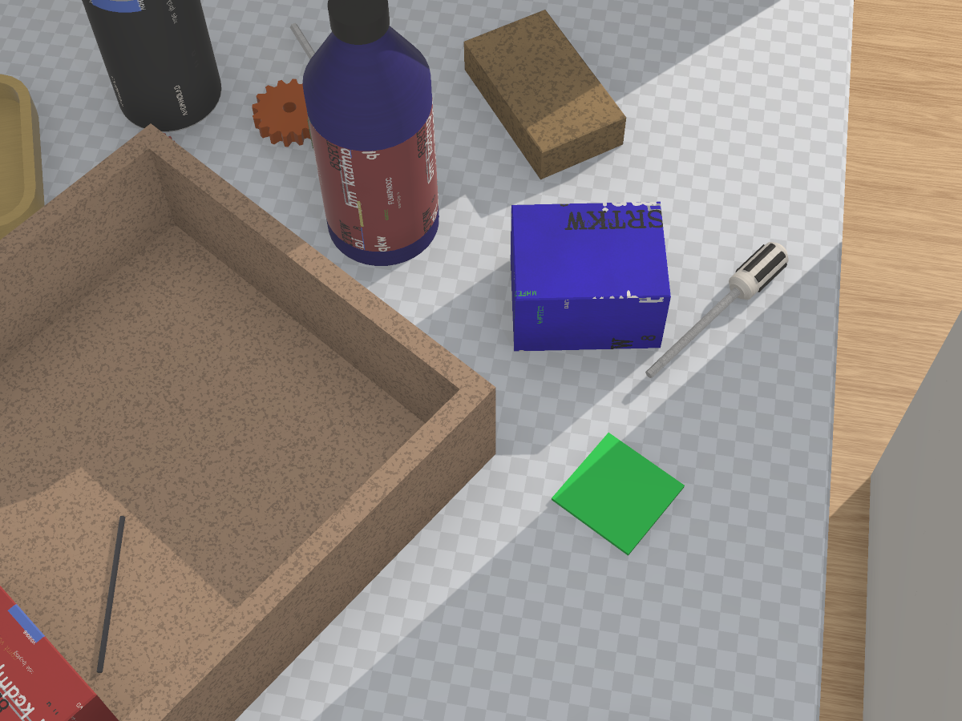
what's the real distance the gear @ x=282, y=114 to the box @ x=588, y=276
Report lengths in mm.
245 mm.
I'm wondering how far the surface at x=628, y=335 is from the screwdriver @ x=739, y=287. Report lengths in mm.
73 mm.
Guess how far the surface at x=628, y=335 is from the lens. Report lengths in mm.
769 mm.
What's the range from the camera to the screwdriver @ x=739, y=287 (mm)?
787 mm.
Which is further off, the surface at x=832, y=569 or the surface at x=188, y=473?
The surface at x=832, y=569.
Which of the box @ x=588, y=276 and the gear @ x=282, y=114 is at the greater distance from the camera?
The gear.
